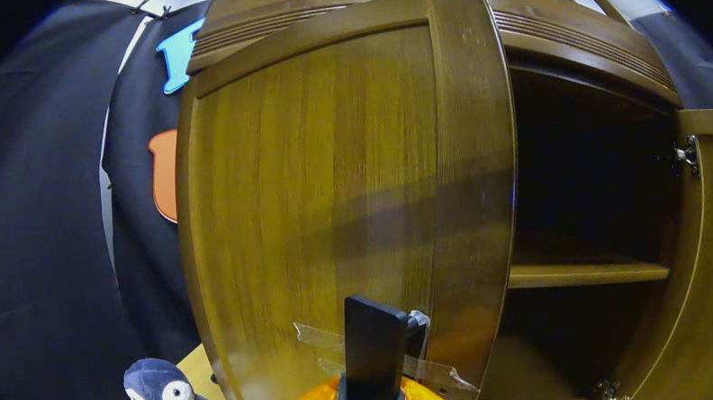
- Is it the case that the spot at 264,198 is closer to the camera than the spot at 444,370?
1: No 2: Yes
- 1
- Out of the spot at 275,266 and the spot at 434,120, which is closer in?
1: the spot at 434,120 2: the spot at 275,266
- 1
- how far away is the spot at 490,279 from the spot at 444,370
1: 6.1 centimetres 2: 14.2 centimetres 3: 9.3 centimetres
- 1
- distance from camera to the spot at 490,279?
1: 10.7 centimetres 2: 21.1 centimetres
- 1
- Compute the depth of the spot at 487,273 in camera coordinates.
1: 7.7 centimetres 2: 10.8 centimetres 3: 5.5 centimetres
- 2
